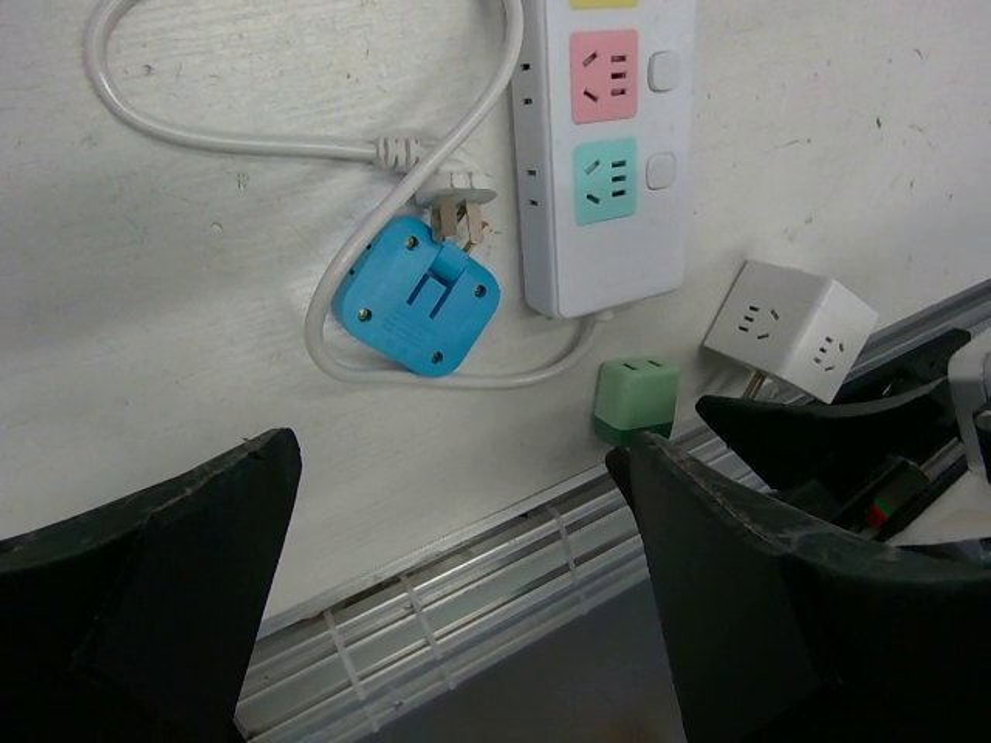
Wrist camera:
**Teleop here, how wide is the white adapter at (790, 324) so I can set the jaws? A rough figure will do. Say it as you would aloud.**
eight centimetres

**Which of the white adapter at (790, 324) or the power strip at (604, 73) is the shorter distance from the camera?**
the power strip

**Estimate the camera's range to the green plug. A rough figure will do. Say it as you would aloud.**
thirty-three centimetres

